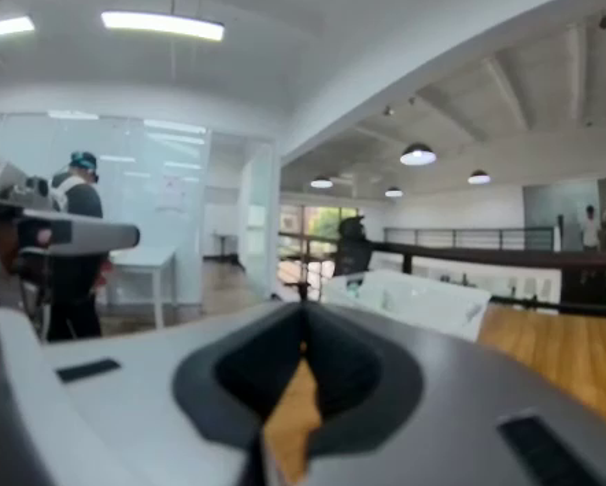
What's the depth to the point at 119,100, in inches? about 70.5 in
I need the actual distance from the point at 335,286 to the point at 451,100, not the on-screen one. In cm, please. about 517.8 cm
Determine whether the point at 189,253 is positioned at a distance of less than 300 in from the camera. yes
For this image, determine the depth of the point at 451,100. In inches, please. about 126.5 in
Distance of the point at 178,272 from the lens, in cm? about 257.7 cm
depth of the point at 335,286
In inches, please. about 23.1 in
